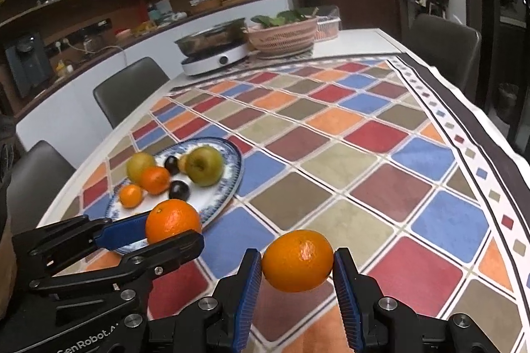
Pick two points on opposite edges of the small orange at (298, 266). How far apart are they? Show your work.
True span ≈ 2.8 cm
Endpoints: (293, 230), (302, 291)
Span in pixels = √((302 - 293)² + (291 - 230)²) = 62 px
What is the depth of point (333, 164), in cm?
29.7
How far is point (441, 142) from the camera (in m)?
0.29
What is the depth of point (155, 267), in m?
0.11
